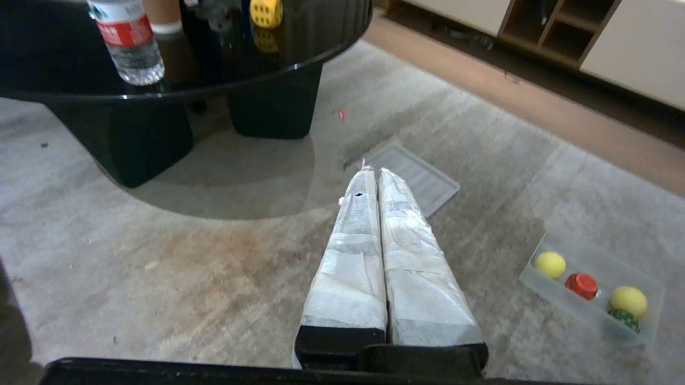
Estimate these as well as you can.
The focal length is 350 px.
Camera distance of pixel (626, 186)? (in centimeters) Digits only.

114.3

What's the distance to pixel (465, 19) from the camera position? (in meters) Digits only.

1.699

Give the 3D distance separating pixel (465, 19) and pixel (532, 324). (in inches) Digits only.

59.0

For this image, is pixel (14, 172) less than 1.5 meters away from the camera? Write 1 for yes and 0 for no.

1

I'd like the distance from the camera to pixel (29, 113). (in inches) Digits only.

45.7

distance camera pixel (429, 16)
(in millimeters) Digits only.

1989

